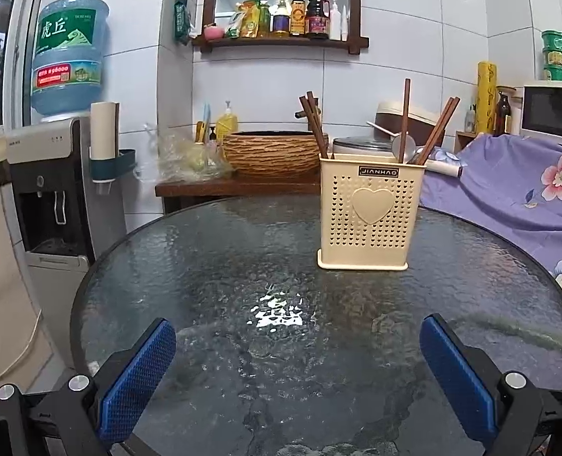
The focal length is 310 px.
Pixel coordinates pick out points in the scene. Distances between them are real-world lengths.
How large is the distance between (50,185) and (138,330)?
0.728 meters

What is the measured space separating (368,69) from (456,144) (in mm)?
584

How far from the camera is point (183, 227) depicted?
0.591m

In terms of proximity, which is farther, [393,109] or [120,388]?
[393,109]

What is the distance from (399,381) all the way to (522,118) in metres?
1.251

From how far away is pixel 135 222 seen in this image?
1065mm

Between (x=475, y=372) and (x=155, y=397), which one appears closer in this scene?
(x=475, y=372)

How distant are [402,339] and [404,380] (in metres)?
0.060

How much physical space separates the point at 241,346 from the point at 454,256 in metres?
0.385

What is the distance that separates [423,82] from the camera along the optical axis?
1234mm

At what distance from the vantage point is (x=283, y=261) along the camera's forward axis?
1.493ft

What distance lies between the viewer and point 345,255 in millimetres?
425

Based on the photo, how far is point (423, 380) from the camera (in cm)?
22.7

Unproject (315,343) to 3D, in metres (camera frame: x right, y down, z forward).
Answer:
(0.034, 0.114, 0.288)

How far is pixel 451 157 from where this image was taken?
905 mm

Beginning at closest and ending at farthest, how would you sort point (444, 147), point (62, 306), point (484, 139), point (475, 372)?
1. point (475, 372)
2. point (62, 306)
3. point (484, 139)
4. point (444, 147)

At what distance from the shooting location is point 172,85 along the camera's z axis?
1.032m

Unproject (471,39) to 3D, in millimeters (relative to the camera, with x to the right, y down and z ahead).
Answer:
(962, -984, 1124)

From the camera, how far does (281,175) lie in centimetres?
99.6

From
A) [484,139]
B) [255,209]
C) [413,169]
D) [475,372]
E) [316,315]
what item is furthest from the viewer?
[484,139]

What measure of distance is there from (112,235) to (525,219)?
1335 millimetres

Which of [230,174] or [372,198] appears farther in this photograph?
[230,174]

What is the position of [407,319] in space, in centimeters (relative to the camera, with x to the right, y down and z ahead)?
(14.3, 10.5, 31.6)
